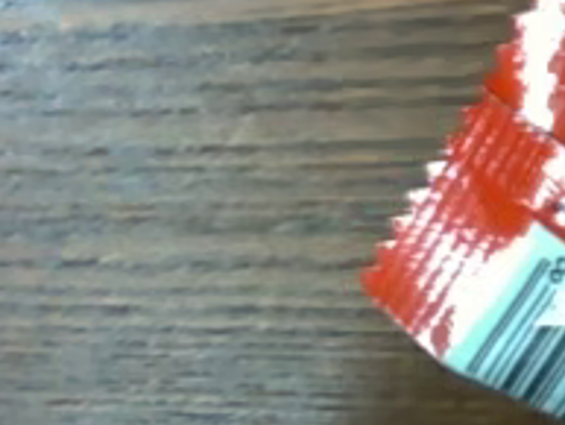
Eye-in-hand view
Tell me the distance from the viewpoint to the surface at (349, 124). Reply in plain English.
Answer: The distance between the lens and the surface at (349, 124) is 0.085 m.
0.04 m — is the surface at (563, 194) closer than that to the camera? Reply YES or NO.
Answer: NO
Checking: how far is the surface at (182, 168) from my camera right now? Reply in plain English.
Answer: Along the camera's viewing axis, the surface at (182, 168) is 0.092 m out.
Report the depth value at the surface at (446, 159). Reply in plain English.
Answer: The surface at (446, 159) is at a depth of 0.080 m.
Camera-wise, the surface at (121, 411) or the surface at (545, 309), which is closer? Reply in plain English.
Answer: Between the surface at (121, 411) and the surface at (545, 309), the one closer to the camera is the surface at (545, 309).
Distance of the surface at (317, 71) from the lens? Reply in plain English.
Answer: The camera's distance to the surface at (317, 71) comes out to 0.085 m.
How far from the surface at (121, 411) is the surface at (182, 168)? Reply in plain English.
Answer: The distance of the surface at (182, 168) from the surface at (121, 411) is about 0.027 m.
